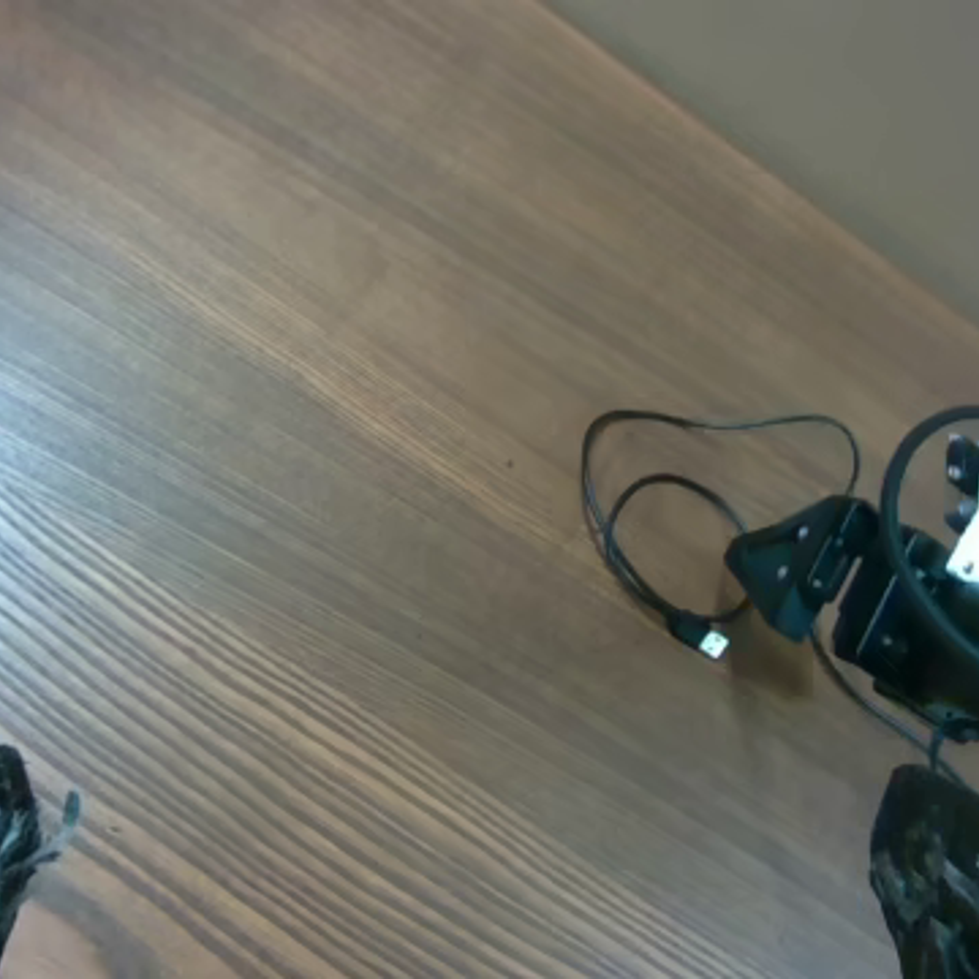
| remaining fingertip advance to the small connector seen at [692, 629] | 0.322 meters |
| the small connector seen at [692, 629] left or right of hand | right |
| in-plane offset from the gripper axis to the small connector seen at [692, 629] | 0.120 meters to the right / 0.203 meters down |
